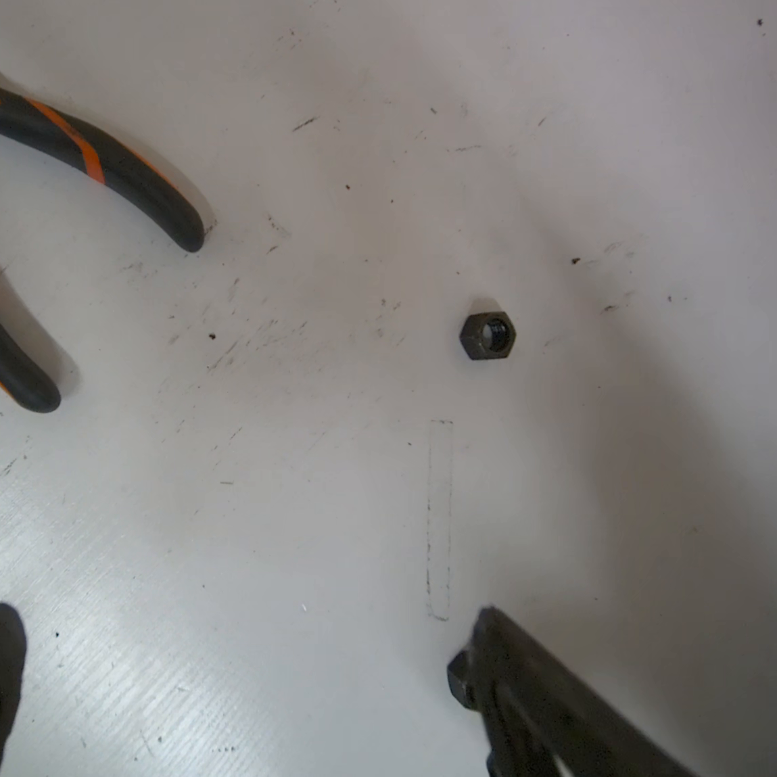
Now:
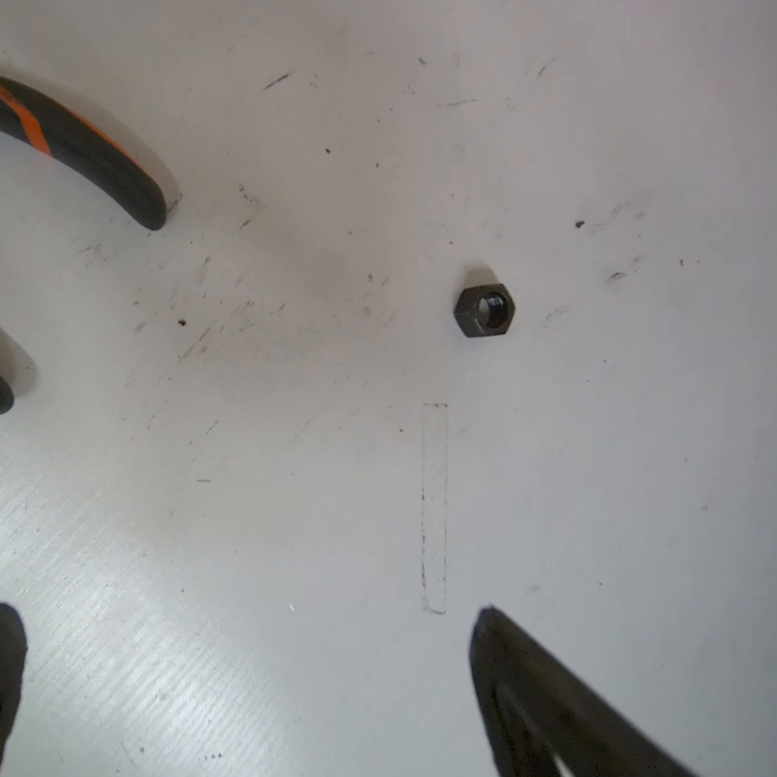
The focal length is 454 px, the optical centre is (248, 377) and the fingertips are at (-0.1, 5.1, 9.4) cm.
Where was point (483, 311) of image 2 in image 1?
[487, 336]
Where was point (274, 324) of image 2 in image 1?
[296, 341]
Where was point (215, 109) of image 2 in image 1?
[248, 147]
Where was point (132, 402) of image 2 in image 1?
[164, 407]
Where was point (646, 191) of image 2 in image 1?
[637, 231]
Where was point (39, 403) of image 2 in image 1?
[81, 404]
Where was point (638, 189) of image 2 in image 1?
[630, 230]
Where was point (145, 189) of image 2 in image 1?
[186, 215]
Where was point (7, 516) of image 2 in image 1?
[46, 508]
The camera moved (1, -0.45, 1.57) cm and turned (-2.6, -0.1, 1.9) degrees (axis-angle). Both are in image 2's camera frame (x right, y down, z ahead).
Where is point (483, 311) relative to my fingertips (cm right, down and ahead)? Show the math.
Same point in image 1: (487, 336)
Lens distortion: small
Corrected for the turn = (487, 336) rotated by (2.6, 0.1, -1.9) degrees = (488, 307)
Disparity in x = 488 − 483 = 5 px, too small to triangulate
Estimated depth ≈ 19.9 cm
Right of the camera ≈ 10.3 cm
Down from the camera ≈ -2.7 cm
From the fingertips = (right, down, depth) − fingertips = (10.3, -2.7, 19.9) − (-0.1, 5.1, 9.4) = (10.4, -7.8, 10.5) cm
Would closing now pinch that exact spot? no
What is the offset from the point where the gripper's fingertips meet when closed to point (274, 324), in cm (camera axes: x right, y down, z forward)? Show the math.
Same point in image 1: (296, 341)
Lens distortion: small
Corrected for the turn = (296, 341) rotated by (2.6, 0.1, -1.9) degrees = (295, 319)
Disparity in x = 295 − 274 = 21 px
Pixels from centre = 295 − 248 = 47 px
Depth = (focal length × move right − pixels from centre × move ahead) / disparity = (454 × 1 − 47 × 1.57) / 21 = (454 − 73.79) / 21 = 380.21 / 21 = 18.1 cm
Right of the camera = (x − centre x) × depth / focal length = (274 − 248) × 18.1 / 454 = 1.0 cm
Down from the camera = (y − centre y) × depth / focal length = (324 − 377) × 18.1 / 454 = -2.1 cm
From the fingertips = (right, down, depth) − fingertips = (1.0, -2.1, 18.1) − (-0.1, 5.1, 9.4) = (1.1, -7.2, 8.7) cm
Would closing now pinch that exact spot? no
